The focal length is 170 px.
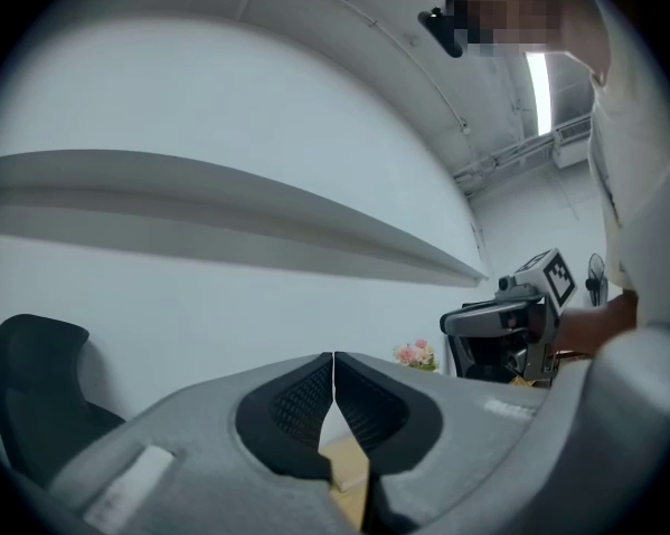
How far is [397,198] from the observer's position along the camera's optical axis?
2.214 feet

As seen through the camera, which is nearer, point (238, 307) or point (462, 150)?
point (238, 307)

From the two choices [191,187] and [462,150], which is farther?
[462,150]

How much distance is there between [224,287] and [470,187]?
4.445 m

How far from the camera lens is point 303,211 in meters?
0.470

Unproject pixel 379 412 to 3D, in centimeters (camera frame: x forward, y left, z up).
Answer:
(6.1, -2.0, -6.6)

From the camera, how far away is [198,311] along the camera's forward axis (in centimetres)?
32.4

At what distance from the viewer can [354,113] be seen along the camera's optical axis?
27.46 inches

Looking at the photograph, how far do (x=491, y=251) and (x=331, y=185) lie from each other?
4.259m

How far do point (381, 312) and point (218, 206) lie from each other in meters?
0.691

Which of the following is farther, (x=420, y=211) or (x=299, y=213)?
(x=420, y=211)

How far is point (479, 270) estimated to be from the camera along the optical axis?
169.5cm

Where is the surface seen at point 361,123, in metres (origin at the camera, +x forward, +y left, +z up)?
(0.709, -0.135, 0.746)

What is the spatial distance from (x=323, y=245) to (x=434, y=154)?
2.442 meters

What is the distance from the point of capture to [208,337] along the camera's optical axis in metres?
0.322

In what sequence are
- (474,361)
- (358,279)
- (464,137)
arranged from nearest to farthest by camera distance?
(474,361) < (358,279) < (464,137)

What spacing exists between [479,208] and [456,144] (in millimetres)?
1915

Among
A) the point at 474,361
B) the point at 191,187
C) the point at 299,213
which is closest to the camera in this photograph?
the point at 474,361

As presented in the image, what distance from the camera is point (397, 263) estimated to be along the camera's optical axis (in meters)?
0.846

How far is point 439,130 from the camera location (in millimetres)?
1767

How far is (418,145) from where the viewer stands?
139.0 centimetres

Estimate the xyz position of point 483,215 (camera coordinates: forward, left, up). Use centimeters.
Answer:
(301.6, -340.2, 122.4)

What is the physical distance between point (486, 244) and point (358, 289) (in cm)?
410.4
